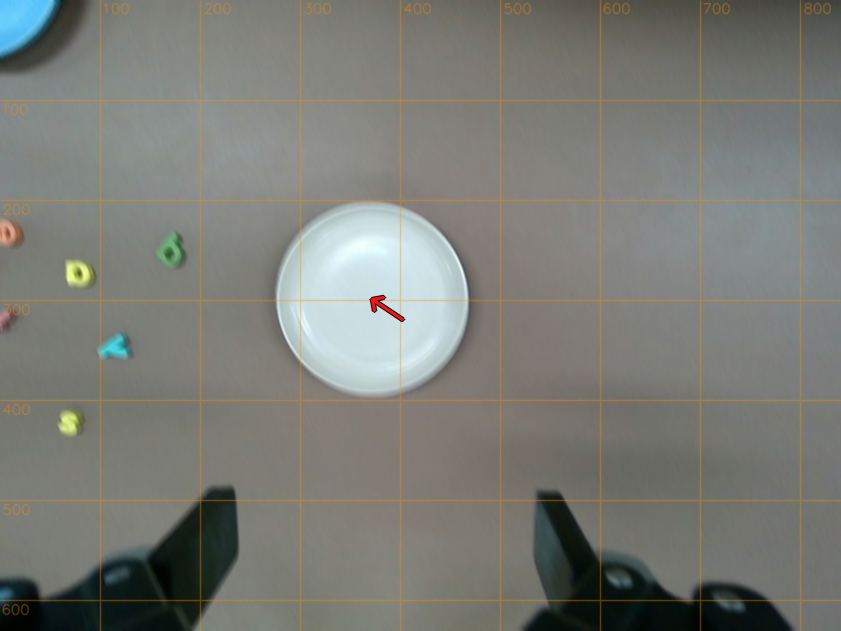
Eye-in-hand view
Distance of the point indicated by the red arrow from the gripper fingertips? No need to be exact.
39 centimeters
